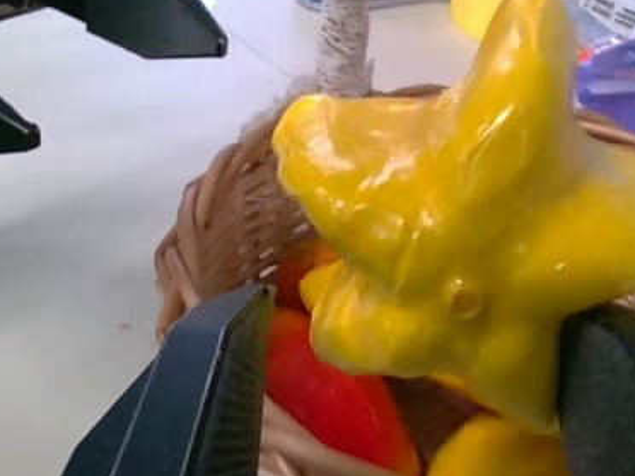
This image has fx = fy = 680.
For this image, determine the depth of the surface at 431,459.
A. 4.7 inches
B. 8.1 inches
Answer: B.
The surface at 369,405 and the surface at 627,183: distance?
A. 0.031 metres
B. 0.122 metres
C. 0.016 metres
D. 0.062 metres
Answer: B.
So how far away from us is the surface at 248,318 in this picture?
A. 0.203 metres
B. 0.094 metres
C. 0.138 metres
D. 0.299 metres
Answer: B.
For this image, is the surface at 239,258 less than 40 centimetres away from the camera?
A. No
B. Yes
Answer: B.
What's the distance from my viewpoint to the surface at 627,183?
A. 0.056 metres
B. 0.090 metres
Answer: B.
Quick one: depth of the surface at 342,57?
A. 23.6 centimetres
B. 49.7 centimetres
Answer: A.
